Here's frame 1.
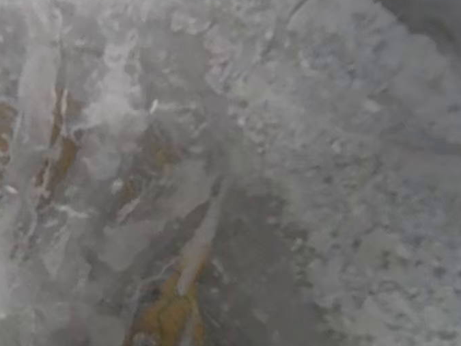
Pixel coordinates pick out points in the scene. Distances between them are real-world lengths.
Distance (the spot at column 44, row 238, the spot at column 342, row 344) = 6.3 centimetres.
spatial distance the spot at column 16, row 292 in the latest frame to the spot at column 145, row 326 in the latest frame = 2.7 centimetres.
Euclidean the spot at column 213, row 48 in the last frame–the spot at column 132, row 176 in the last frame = 2.6 centimetres.
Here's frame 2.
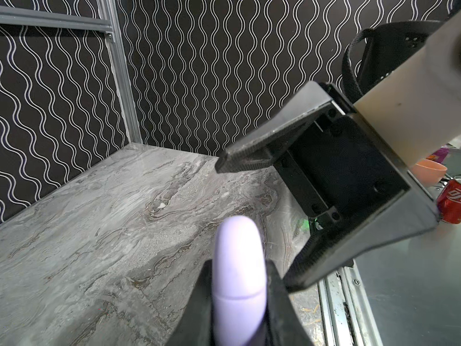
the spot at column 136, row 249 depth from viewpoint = 44.0 centimetres.
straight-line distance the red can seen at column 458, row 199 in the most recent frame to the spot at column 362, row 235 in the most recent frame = 67.5 centimetres.
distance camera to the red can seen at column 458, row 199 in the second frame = 48.0 centimetres.
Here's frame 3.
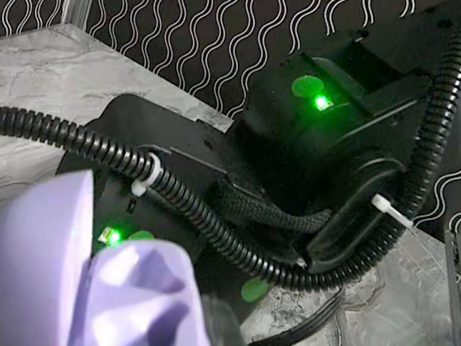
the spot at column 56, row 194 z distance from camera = 8.3 centimetres.
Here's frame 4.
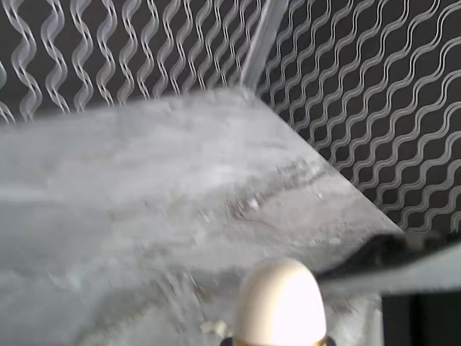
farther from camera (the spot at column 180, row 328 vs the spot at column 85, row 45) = The spot at column 85, row 45.
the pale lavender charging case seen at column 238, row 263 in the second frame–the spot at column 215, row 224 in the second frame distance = 43.9 centimetres.
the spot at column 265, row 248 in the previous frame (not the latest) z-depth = 23.9 centimetres.
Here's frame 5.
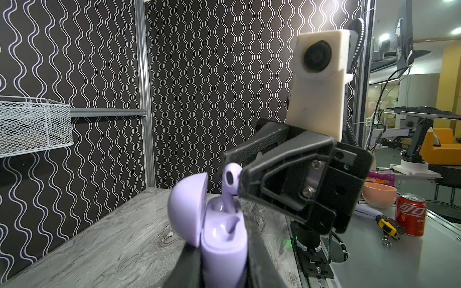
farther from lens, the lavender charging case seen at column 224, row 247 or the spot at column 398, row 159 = The spot at column 398, row 159.
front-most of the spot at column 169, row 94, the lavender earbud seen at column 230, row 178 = The lavender earbud seen at column 230, row 178.
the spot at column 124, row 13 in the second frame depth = 66.1 centimetres.
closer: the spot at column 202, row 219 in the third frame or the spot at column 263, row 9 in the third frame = The spot at column 202, row 219 in the third frame.
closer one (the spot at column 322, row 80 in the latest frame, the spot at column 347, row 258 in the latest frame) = The spot at column 322, row 80 in the latest frame.
